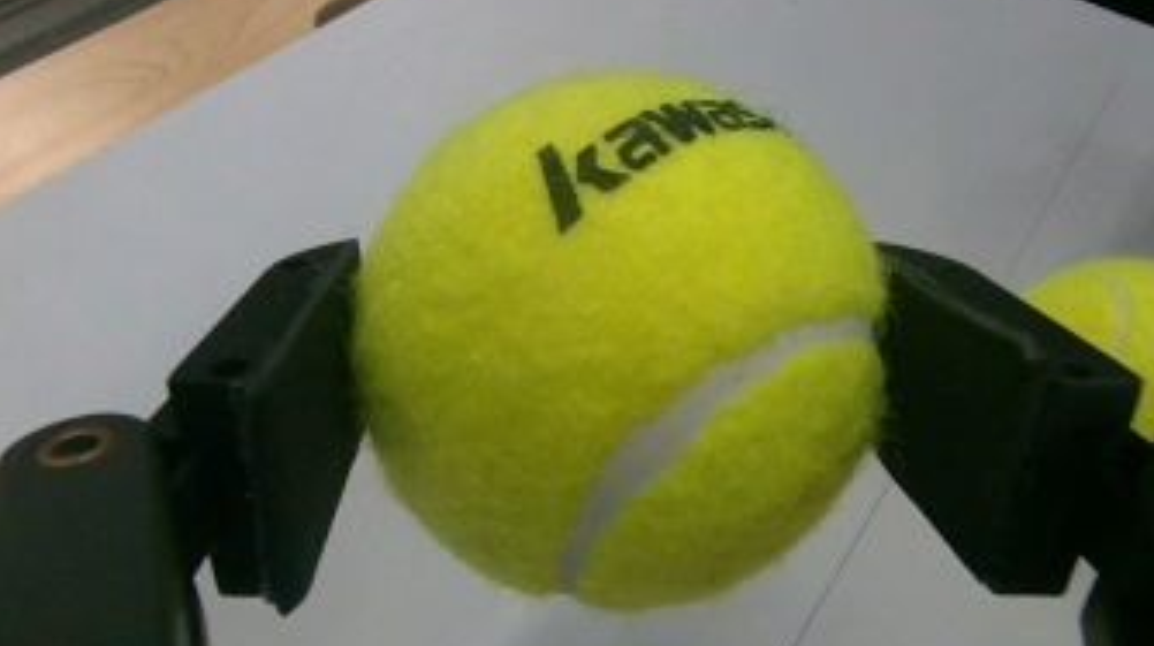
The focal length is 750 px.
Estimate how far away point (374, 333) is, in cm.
7.5
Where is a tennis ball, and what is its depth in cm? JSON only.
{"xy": [620, 302], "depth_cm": 6.2}
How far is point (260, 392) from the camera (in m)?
0.071
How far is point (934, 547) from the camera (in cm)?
21.9
